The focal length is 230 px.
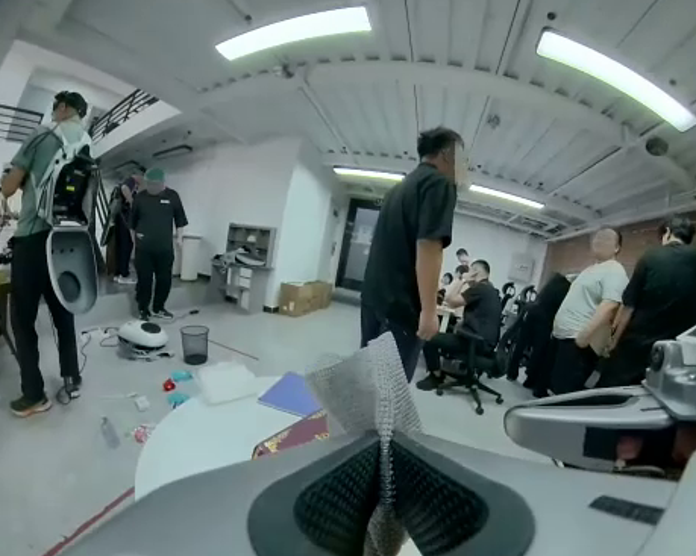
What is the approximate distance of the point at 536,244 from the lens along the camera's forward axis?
4.241 meters

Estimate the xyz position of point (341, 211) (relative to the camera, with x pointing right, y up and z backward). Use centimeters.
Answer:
(-14.9, 149.6, -518.7)

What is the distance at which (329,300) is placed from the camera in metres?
4.748

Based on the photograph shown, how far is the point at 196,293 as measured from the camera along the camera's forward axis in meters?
3.172

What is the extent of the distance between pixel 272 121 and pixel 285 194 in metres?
1.107

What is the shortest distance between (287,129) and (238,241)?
184.6 centimetres

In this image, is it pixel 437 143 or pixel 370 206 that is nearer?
pixel 437 143

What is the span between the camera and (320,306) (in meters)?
4.244

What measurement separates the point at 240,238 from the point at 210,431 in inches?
141.79

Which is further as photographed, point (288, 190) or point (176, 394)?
point (288, 190)

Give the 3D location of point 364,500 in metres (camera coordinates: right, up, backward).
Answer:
(0.004, -0.095, -0.071)

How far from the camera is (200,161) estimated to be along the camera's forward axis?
148.23 inches

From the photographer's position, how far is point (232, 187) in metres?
3.593

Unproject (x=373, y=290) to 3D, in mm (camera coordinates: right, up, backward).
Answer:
(112, -52, -1002)

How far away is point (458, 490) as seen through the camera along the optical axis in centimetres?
4.5

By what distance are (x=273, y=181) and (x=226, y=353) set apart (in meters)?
2.616

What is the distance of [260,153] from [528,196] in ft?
14.110

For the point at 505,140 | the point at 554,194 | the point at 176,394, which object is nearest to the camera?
the point at 176,394

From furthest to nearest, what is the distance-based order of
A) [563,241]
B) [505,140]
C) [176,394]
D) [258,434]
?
1. [563,241]
2. [505,140]
3. [176,394]
4. [258,434]

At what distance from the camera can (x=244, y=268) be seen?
3174 mm

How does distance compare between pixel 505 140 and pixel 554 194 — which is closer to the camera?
pixel 505 140

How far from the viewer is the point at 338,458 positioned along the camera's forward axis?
0.226ft

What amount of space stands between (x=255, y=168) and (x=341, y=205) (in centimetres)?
210.5
